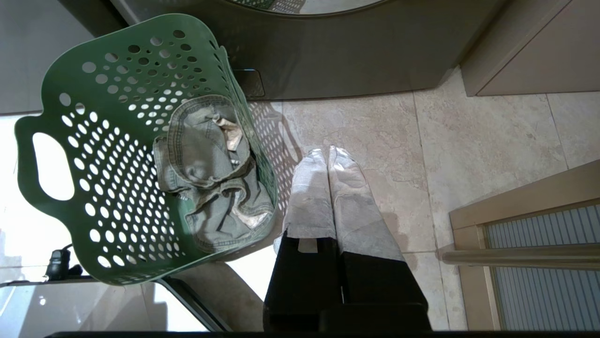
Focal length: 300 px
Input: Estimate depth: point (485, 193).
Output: 68.4 cm.
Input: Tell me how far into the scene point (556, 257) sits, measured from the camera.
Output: 30.9 cm.
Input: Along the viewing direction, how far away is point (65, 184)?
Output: 72.9 cm.
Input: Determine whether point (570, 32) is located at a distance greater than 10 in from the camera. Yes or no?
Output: Yes.
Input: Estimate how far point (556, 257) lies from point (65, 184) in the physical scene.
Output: 93.5 cm.
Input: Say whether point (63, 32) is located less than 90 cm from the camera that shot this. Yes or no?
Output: Yes.
